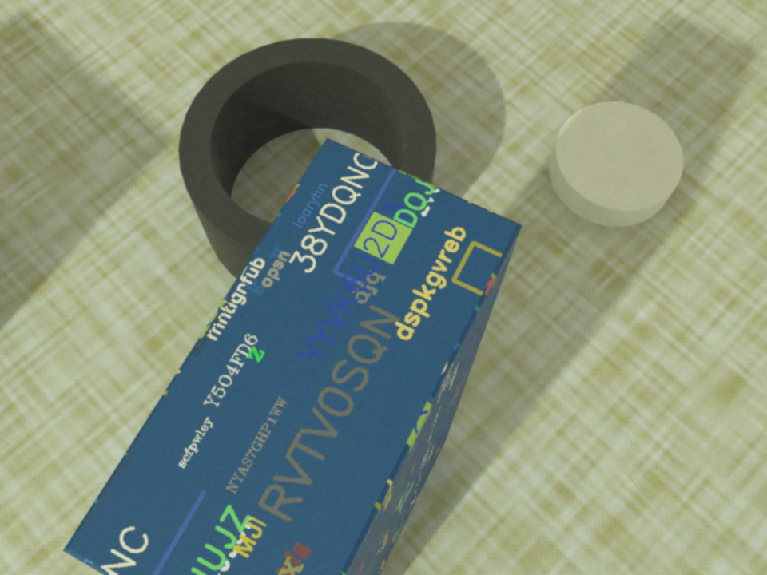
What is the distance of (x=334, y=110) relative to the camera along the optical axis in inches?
14.31

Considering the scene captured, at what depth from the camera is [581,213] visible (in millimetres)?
358

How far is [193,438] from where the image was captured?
13.4 cm

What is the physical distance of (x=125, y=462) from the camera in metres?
0.13

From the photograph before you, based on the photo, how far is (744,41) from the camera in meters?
0.40

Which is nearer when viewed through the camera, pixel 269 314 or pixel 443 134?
pixel 269 314

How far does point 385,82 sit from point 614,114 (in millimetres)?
107

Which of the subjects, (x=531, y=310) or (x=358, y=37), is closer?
(x=531, y=310)

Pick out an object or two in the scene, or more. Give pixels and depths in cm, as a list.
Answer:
- cap (615, 164): 35.4 cm

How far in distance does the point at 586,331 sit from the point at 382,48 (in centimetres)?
16.8

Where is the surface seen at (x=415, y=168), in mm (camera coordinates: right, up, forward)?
(12, 46, 314)

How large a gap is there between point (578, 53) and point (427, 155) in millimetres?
126

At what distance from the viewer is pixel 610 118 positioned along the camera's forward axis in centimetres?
36.3

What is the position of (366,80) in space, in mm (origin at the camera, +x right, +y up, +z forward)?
(-7, 84, 333)

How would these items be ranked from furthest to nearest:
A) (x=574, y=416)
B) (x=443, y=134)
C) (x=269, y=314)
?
(x=443, y=134), (x=574, y=416), (x=269, y=314)

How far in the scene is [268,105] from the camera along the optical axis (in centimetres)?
35.2

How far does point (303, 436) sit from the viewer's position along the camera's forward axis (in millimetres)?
134

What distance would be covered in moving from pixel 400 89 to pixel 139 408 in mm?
165
